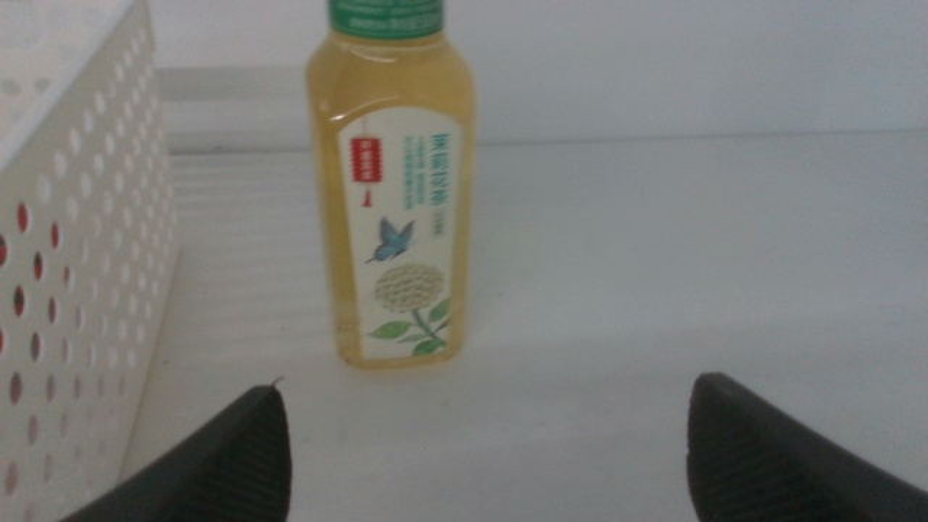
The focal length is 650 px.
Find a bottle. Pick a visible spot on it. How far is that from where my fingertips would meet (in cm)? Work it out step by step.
Where the fingertips would meet: at (491, 422), depth ≈ 11.9 cm
Bottle: at (387, 74), depth ≈ 22.0 cm
Forward = object depth - fingertip depth = 22.0 - 11.9 = 10.1 cm
Right of the fingertips ≈ -3.2 cm
Down from the fingertips ≈ -9.2 cm
Straight-line distance = sqrt(forward^2 + right^2 + down^2) = sqrt(10.1^2 + (-3.2)^2 + (-9.2)^2) = 14.0 cm
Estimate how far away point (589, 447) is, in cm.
27.3
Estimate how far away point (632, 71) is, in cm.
48.3
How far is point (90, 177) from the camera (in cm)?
21.7
